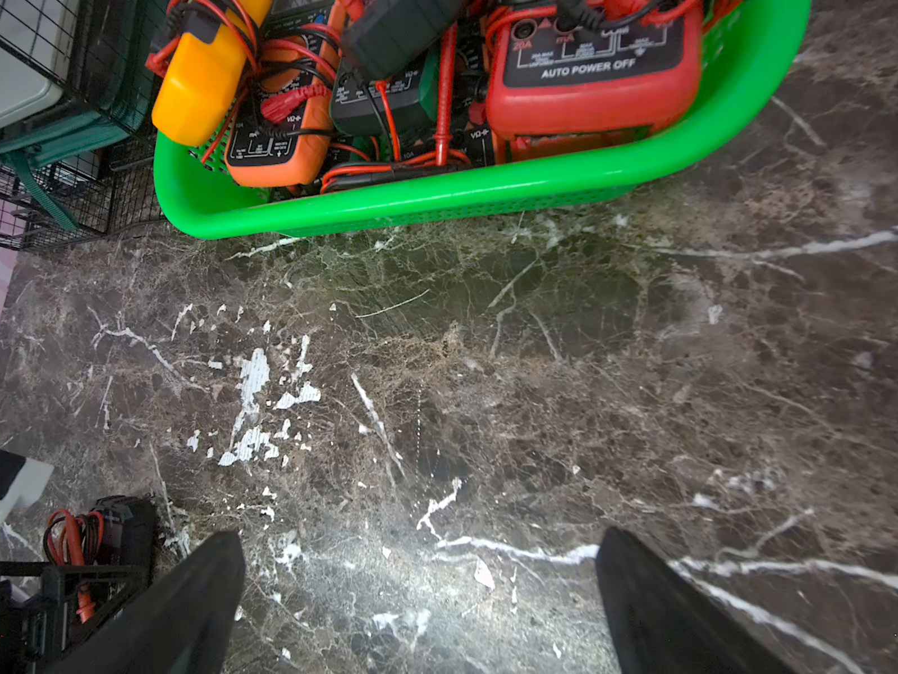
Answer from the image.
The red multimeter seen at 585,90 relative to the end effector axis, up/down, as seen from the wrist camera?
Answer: up 4.1 inches
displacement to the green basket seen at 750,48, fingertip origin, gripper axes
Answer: right 5.3 inches, up 4.6 inches and forward 4.9 inches
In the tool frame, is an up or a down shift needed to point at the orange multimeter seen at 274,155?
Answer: up
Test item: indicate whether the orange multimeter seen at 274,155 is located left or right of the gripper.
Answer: left
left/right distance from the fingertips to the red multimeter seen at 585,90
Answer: right 2.7 inches
